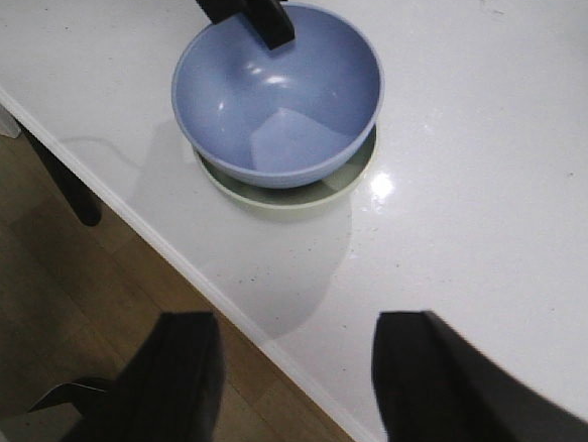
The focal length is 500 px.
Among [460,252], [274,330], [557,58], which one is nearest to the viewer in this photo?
[274,330]

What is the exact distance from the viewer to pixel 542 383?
13.09 inches

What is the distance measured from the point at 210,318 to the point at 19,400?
1162 millimetres

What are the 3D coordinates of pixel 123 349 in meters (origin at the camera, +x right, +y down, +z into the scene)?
(-0.379, 0.286, 1.107)

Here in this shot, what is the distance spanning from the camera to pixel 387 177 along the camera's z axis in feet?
1.33

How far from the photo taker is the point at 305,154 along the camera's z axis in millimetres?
379

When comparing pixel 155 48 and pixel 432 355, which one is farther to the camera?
pixel 155 48

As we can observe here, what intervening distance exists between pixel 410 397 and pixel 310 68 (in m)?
0.32

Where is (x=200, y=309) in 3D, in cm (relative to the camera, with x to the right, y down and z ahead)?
(-21.8, 20.5, 115.5)

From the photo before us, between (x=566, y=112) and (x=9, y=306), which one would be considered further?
(x=9, y=306)

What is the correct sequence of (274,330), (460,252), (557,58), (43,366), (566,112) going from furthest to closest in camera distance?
(43,366), (557,58), (566,112), (460,252), (274,330)

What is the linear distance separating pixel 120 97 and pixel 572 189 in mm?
386

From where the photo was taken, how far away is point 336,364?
1.094 feet

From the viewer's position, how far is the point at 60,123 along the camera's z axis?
1.383 feet

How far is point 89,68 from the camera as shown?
1.480ft

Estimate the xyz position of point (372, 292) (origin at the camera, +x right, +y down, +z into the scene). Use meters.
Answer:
(0.056, 0.051, 0.358)

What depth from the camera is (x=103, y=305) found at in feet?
3.78

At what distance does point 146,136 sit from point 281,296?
18.1 centimetres

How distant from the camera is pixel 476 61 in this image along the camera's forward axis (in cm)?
46.9

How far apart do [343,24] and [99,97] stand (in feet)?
0.75

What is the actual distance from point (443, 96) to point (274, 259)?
8.62 inches

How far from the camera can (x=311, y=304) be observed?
0.35 metres
